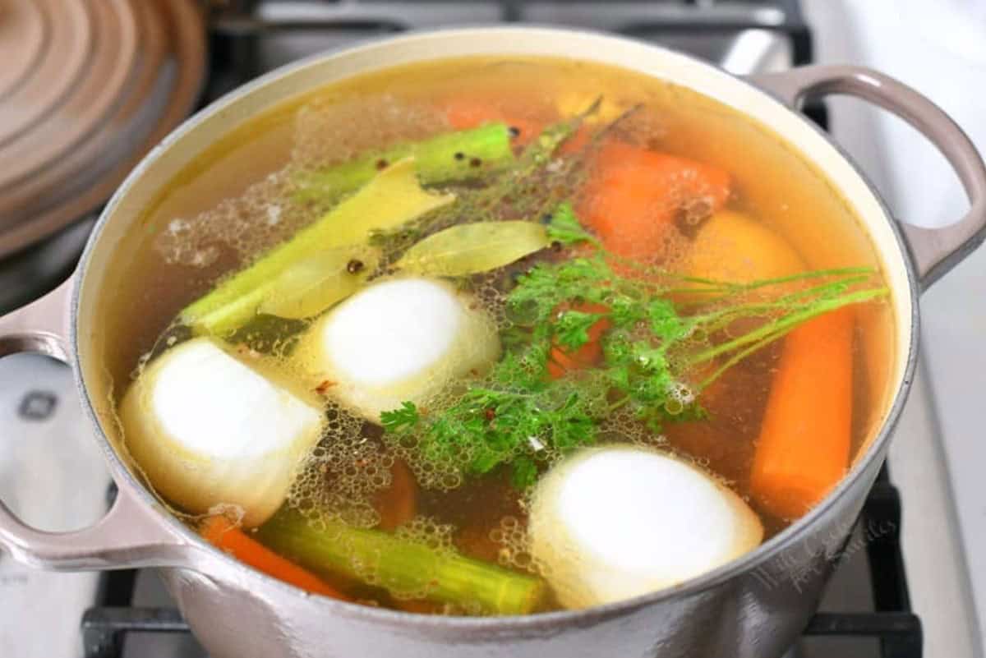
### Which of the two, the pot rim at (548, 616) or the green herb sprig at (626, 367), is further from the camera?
green herb sprig

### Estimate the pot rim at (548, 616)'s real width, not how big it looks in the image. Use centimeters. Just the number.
22.8

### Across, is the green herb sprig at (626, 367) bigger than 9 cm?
No

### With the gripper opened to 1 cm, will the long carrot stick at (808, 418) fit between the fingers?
No

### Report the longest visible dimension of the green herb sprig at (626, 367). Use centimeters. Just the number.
16.3

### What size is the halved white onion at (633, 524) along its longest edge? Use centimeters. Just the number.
6.7

